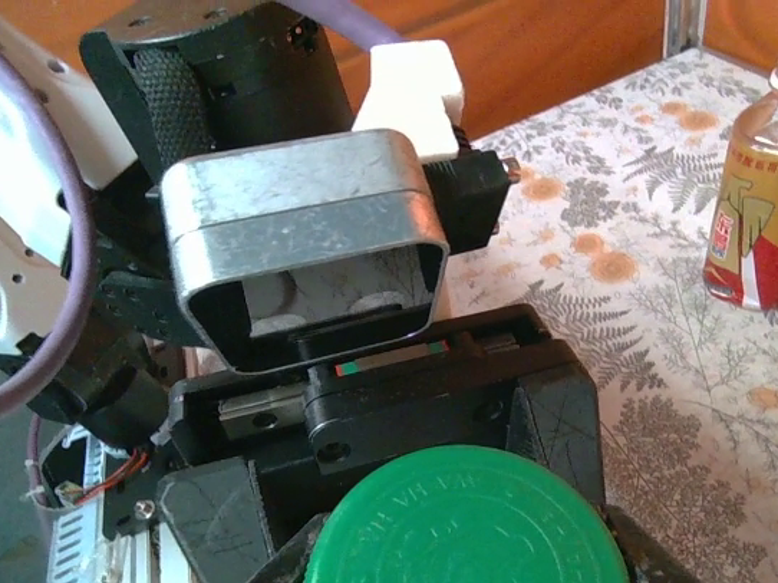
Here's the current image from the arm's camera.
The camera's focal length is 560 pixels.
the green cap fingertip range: 3 centimeters
